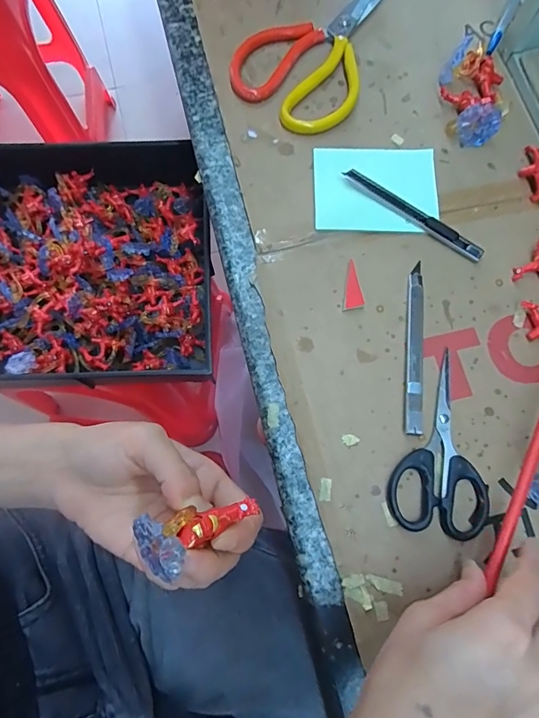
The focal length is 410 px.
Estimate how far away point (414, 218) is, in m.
0.32
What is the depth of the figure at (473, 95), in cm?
35.0
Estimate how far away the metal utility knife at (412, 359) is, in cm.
30.6
